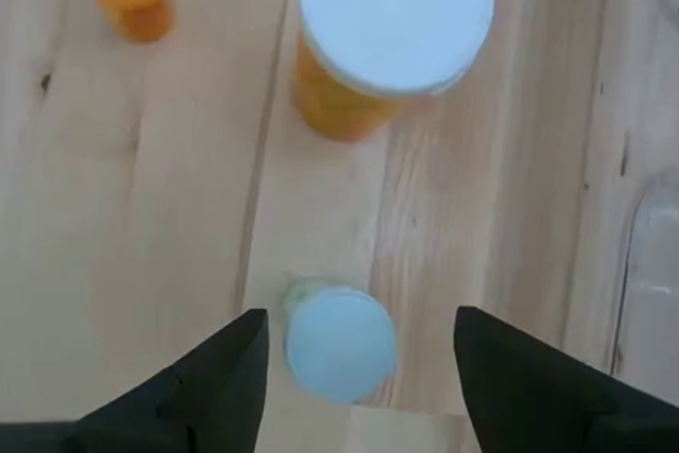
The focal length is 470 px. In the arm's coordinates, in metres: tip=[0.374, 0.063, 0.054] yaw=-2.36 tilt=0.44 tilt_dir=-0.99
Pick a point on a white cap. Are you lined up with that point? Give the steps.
White cap: at (341, 341)
Where the gripper would land: (347, 321)
Offset right in the picture ≈ -0.002 m
Offset up in the picture ≈ -0.005 m
Picture right, in the arm's axes = (cos(yaw), sin(yaw)) = (cos(-2.36), sin(-2.36)) = (-0.710, -0.704)
Picture up, in the arm's axes = (-sin(yaw), cos(yaw)) = (0.704, -0.710)
Move = offset right · picture right + offset up · picture up = -0.002 · (-0.710, -0.704) + (-0.005) · (0.704, -0.710) = (-0.002, 0.005) m
New position = tip + move = (0.374, 0.063) + (-0.002, 0.005) = (0.372, 0.068) m
Length of the move = √((-0.002)² + 0.005²) = 0.005 m
Lined up (within 0.02 m)? 0.005 < 0.02, so yes
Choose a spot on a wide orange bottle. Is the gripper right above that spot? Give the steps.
Wide orange bottle: at (392, 44)
Where the gripper would land: (347, 321)
Offset right in the picture ≈ 0.008 m
Offset up in the picture ≈ 0.062 m
Picture right, in the arm's axes = (cos(yaw), sin(yaw)) = (cos(-2.36), sin(-2.36)) = (-0.710, -0.704)
Picture up, in the arm's axes = (-sin(yaw), cos(yaw)) = (0.704, -0.710)
Move = offset right · picture right + offset up · picture up = 0.008 · (-0.710, -0.704) + 0.062 · (0.704, -0.710) = (0.038, -0.050) m
New position = tip + move = (0.374, 0.063) + (0.038, -0.050) = (0.412, 0.013) m
Length of the move = √(0.038² + (-0.050)²) = 0.063 m
Lined up (within 0.02 m)? 0.063 ≥ 0.02, so no
